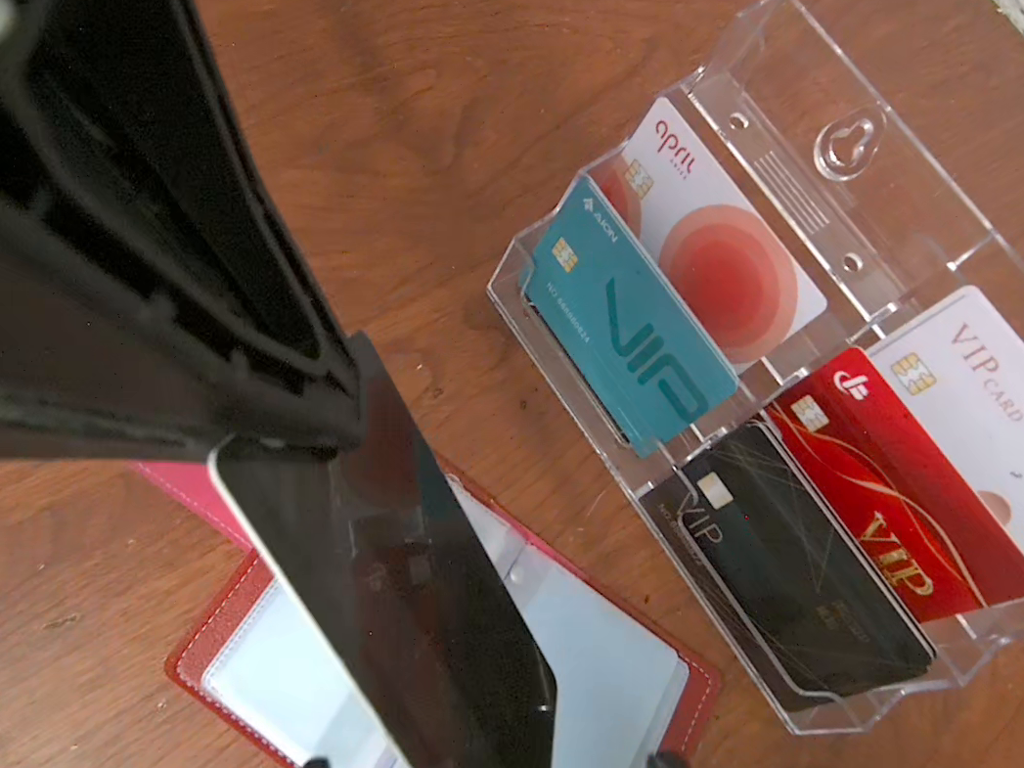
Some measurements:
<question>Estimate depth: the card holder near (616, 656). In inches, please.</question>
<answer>8.9 in</answer>
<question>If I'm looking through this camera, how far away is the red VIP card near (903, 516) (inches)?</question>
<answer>8.4 in</answer>
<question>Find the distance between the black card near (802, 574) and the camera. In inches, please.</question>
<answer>8.6 in</answer>
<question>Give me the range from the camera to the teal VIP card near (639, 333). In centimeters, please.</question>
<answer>24.0 cm</answer>
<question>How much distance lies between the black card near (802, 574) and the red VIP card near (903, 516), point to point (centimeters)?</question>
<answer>3.6 cm</answer>
